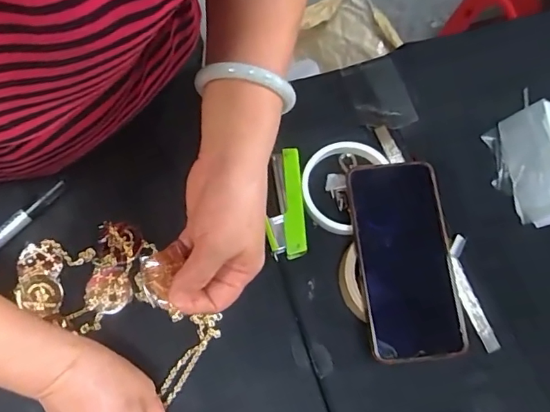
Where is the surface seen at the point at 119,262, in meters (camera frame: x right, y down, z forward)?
(-0.143, 0.052, 0.443)

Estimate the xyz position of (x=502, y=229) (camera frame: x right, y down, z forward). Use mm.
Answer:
(210, 22, 469)

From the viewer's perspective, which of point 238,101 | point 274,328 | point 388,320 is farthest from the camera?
point 274,328

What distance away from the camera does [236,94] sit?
1.114ft

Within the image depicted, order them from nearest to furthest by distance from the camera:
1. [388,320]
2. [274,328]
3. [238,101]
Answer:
[238,101], [388,320], [274,328]

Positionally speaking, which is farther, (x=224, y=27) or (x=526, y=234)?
(x=526, y=234)

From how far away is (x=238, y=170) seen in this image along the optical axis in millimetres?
332

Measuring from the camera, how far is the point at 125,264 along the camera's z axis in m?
0.443

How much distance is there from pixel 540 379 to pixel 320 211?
0.772ft

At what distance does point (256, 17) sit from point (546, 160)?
0.950 ft

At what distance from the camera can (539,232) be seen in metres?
0.473

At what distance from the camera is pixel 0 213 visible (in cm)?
44.9

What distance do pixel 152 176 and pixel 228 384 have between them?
215 mm

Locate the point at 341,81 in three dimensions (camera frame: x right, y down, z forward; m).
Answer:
(0.068, -0.128, 0.514)

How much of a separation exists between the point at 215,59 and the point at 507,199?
1.006 feet

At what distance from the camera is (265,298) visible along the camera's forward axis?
44.8 cm

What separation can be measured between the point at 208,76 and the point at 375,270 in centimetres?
20.6

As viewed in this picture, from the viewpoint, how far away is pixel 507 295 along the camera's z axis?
0.450m

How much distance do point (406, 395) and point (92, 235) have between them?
31.6 centimetres

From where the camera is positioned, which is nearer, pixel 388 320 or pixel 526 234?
pixel 388 320

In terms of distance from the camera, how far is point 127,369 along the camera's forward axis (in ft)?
1.169

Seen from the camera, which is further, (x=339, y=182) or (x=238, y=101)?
(x=339, y=182)

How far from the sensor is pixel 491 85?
0.582m
